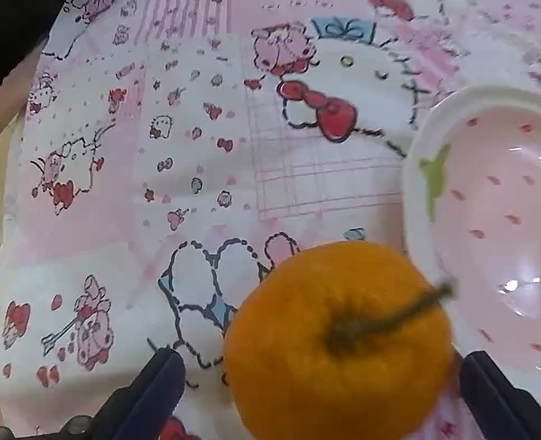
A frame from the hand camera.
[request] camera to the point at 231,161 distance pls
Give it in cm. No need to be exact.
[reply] ~19 centimetres
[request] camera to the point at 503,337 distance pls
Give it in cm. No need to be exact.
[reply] ~13 centimetres
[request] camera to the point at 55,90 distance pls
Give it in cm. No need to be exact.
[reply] ~22 centimetres
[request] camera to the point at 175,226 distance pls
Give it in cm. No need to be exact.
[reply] ~18 centimetres
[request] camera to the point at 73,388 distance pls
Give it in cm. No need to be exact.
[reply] ~14 centimetres
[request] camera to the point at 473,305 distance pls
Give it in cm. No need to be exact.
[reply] ~14 centimetres
